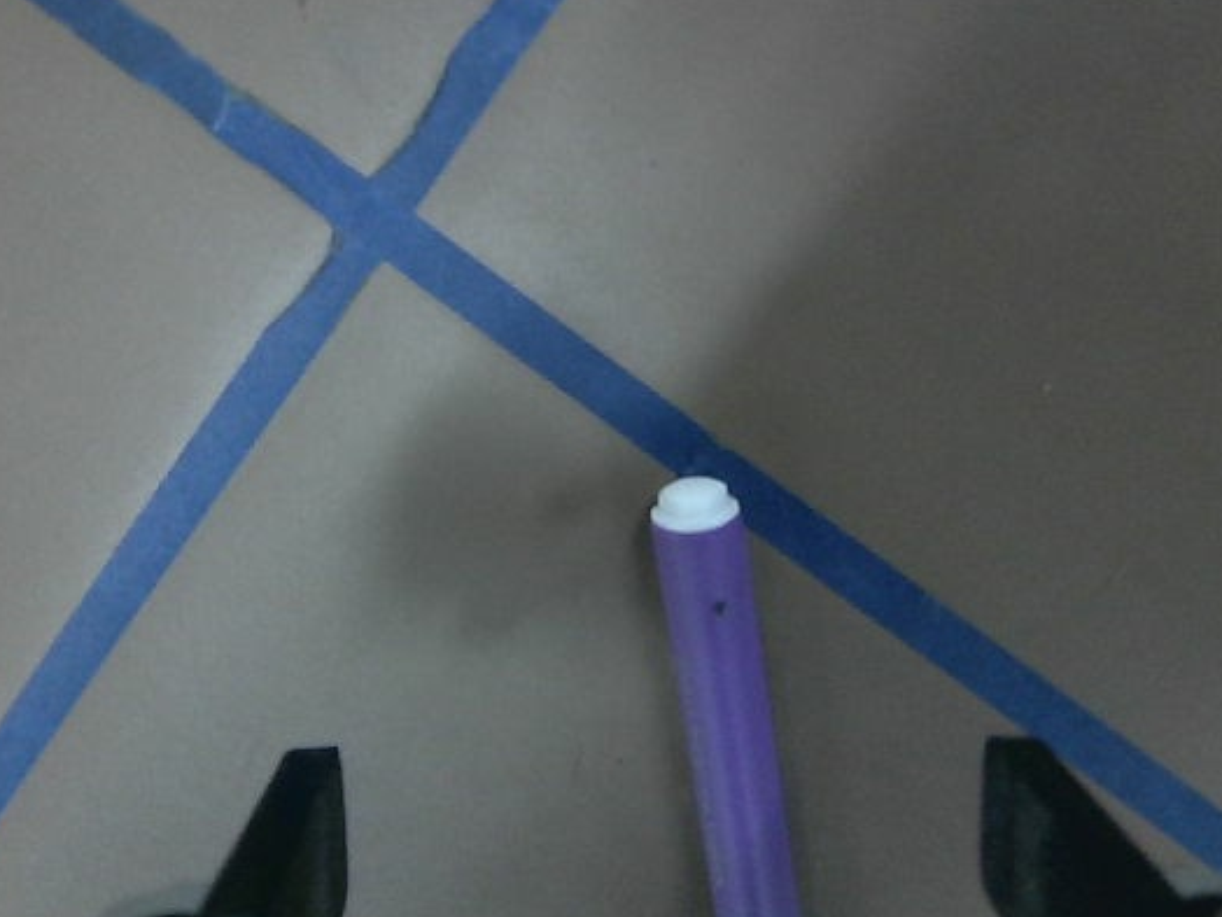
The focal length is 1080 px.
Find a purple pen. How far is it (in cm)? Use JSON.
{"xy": [698, 528], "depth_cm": 18.1}
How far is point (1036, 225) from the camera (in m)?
0.181
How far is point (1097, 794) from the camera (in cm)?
20.1
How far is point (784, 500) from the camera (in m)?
0.194
